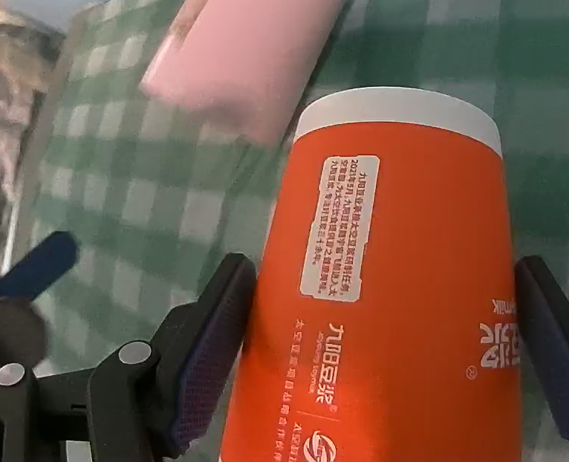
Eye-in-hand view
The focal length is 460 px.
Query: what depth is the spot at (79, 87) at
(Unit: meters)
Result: Approximately 0.418 m.
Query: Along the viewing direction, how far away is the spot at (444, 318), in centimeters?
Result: The spot at (444, 318) sits about 8.6 cm away.
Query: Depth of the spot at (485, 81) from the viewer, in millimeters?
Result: Roughly 167 mm.
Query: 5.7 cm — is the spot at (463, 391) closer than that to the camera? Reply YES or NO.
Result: NO.
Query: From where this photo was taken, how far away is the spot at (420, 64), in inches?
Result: It's 7.4 in away.
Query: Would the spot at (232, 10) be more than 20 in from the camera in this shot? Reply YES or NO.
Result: NO.
